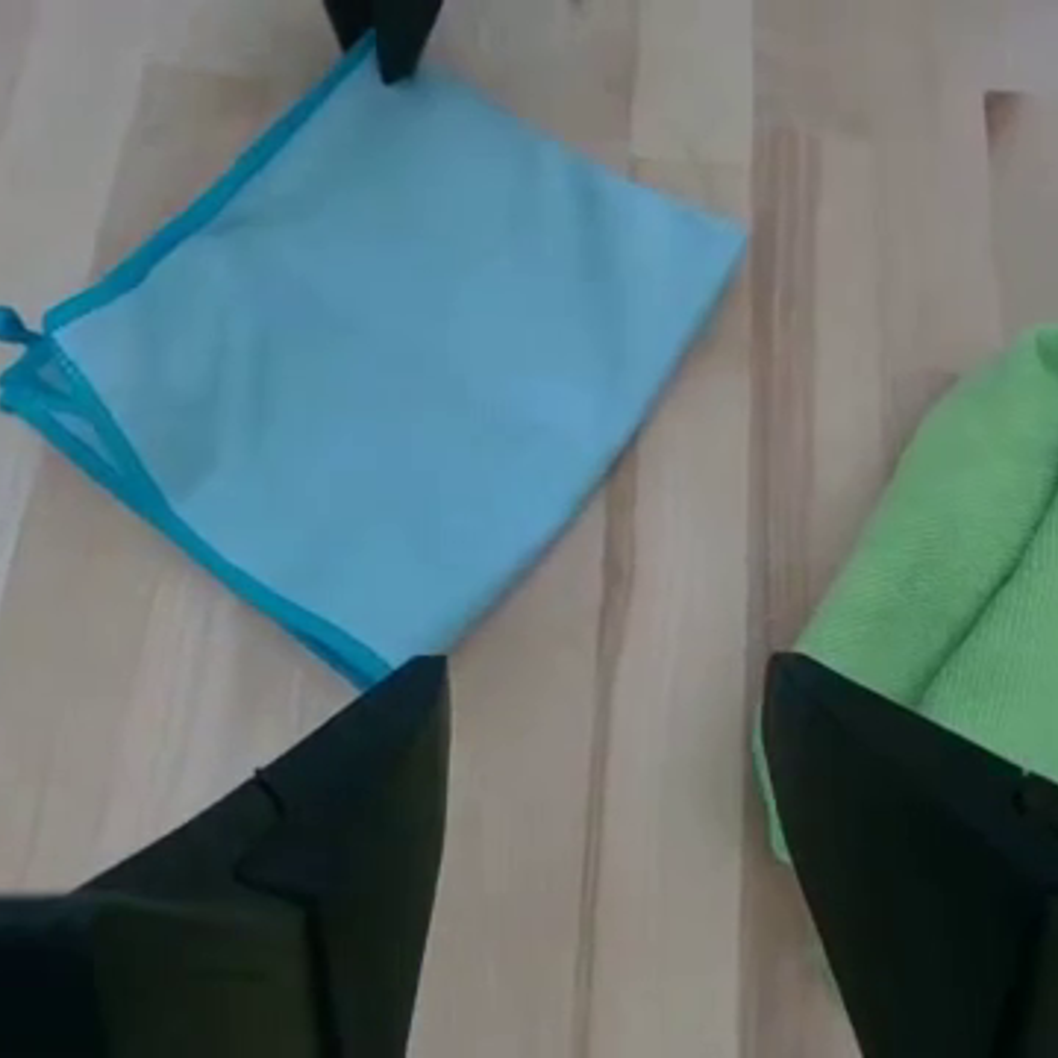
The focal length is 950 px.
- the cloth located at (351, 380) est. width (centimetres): 17
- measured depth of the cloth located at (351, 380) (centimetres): 32
